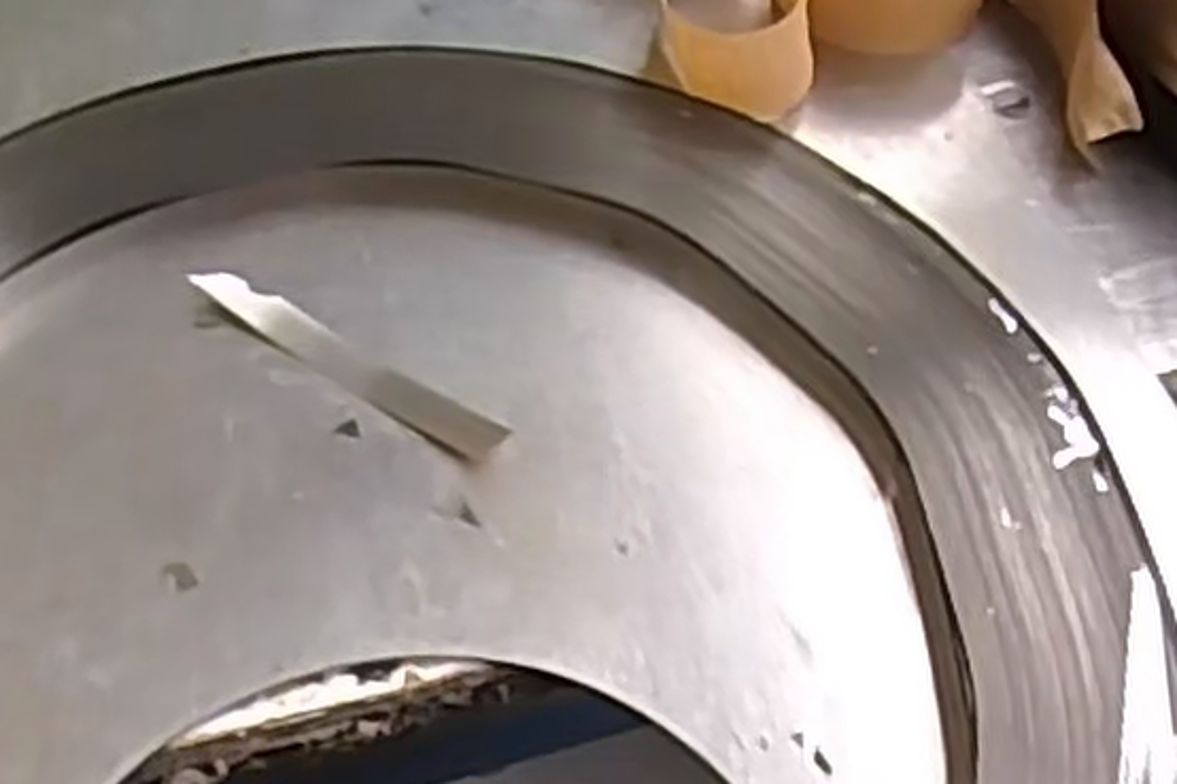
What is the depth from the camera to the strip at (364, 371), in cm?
32.4
